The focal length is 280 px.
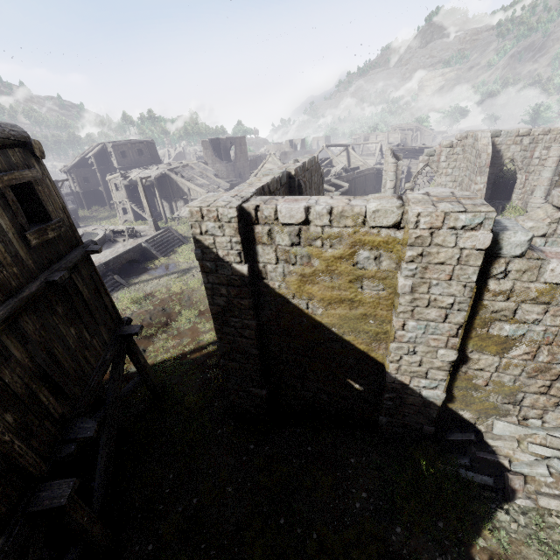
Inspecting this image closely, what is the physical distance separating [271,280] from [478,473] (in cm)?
660

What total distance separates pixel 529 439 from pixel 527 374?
5.69 feet

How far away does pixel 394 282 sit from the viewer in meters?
5.95

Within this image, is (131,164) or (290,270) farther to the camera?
(131,164)

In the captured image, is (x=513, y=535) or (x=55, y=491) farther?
(x=513, y=535)

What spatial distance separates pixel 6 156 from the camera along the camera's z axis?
223 inches

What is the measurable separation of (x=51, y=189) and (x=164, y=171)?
29.0m

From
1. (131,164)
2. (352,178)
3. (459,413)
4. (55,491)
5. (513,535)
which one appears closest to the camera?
(55,491)

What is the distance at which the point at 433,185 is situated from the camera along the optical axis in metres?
27.3

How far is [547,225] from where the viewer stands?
8922mm

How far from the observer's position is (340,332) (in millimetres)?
7020

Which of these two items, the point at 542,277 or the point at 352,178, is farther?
the point at 352,178

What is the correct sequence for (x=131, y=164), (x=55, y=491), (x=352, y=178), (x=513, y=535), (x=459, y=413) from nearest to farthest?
(x=55, y=491)
(x=513, y=535)
(x=459, y=413)
(x=352, y=178)
(x=131, y=164)

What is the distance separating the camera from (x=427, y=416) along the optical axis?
7.18 m

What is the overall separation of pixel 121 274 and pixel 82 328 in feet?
55.0

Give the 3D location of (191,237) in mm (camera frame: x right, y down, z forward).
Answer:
(-8891, -4248, 28031)

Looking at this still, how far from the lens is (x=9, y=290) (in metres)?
5.22

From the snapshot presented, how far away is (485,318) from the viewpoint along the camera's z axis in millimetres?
5820

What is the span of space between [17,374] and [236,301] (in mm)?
4358

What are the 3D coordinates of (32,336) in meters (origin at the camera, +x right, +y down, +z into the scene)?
(-4.88, 1.11, 5.53)

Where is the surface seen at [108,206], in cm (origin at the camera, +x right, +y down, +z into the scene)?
(-2564, -1108, 4197)

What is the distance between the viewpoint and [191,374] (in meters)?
12.4

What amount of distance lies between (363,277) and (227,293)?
3.37 m
